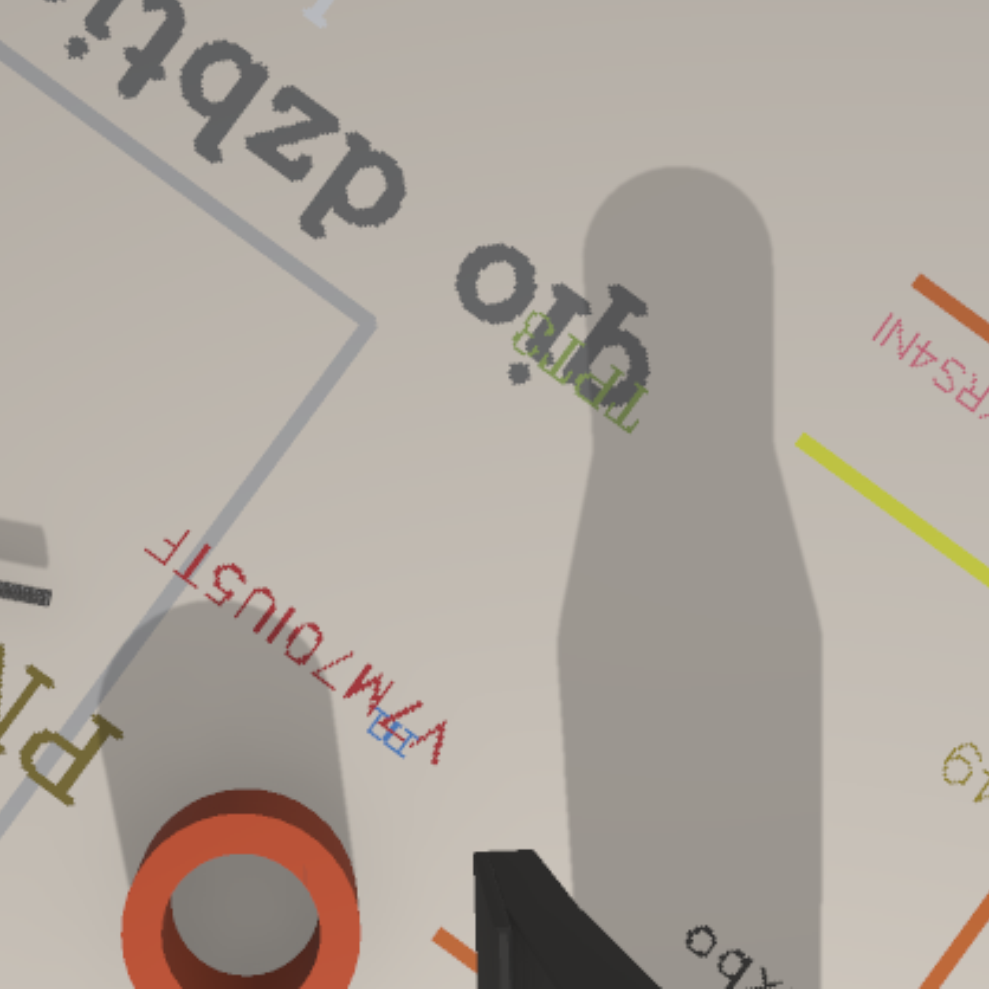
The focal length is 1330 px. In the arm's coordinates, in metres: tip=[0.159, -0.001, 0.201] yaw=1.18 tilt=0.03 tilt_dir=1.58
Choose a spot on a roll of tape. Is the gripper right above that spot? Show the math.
Roll of tape: at (259, 834)
Spot straight below the gripper: (249, 693)
Offset right in the picture ≈ 0.002 m
Offset up in the picture ≈ -0.025 m
Picture right, in the arm's axes = (cos(yaw), sin(yaw)) = (cos(1.18), sin(1.18)) = (0.381, 0.925)
Picture up, in the arm's axes = (-sin(yaw), cos(yaw)) = (-0.925, 0.381)
Move = offset right × picture right + offset up × picture up = 0.002 × (0.381, 0.925) + (-0.025) × (-0.925, 0.381) = (0.024, -0.008) m
Goal = tip + move = (0.159, -0.001) + (0.024, -0.008) = (0.183, -0.009) m
Distance to move = √(0.024² + (-0.008)²) = 0.025 m
Lined up (within 0.02 m)? 0.025 ≥ 0.02, so no
